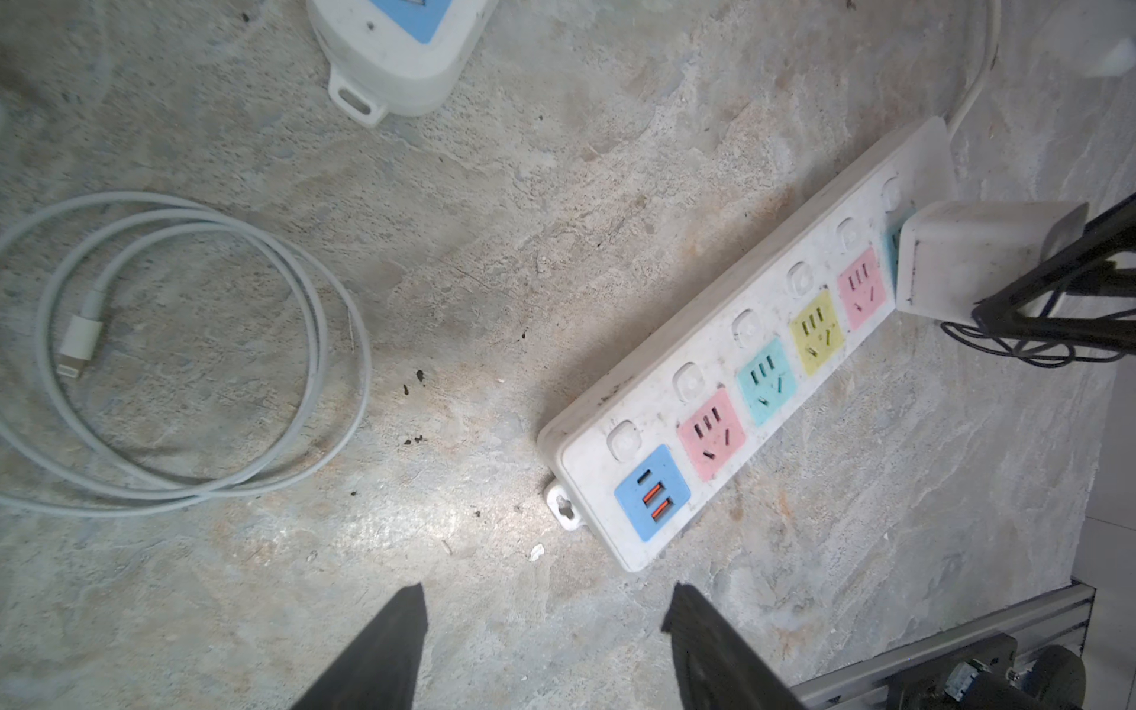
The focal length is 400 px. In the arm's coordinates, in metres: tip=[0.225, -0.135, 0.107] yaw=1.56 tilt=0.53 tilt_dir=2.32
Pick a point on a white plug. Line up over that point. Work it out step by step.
White plug: pixel (84, 329)
Going straight down, the gripper lands at: (470, 465)
Gap right in the picture ≈ -0.121 m
Gap up in the picture ≈ 0.061 m
Picture right, in the arm's axes = (cos(yaw), sin(yaw)) = (cos(1.56), sin(1.56)) = (0.011, 1.000)
Picture up, in the arm's axes = (-sin(yaw), cos(yaw)) = (-1.000, 0.011)
Move = gap right · picture right + gap up · picture up = -0.121 · (0.011, 1.000) + 0.061 · (-1.000, 0.011) = (-0.062, -0.120) m
New position = tip + move = (0.225, -0.135) + (-0.062, -0.120) = (0.163, -0.255) m
Distance to move = √((-0.062)² + (-0.120)²) = 0.135 m
Lined up to begin with (within 0.02 m)? 0.135 ≥ 0.02, so no
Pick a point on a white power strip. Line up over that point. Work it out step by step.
White power strip: pixel (652, 439)
Going straight down, the gripper lands at: (470, 465)
Gap right in the picture ≈ 0.077 m
Gap up in the picture ≈ 0.012 m
Picture right, in the arm's axes = (cos(yaw), sin(yaw)) = (cos(1.56), sin(1.56)) = (0.011, 1.000)
Picture up, in the arm's axes = (-sin(yaw), cos(yaw)) = (-1.000, 0.011)
Move = gap right · picture right + gap up · picture up = 0.077 · (0.011, 1.000) + 0.012 · (-1.000, 0.011) = (-0.011, 0.077) m
New position = tip + move = (0.225, -0.135) + (-0.011, 0.077) = (0.214, -0.058) m
Distance to move = √((-0.011)² + 0.077²) = 0.078 m
Lined up to begin with (within 0.02 m)? 0.078 ≥ 0.02, so no
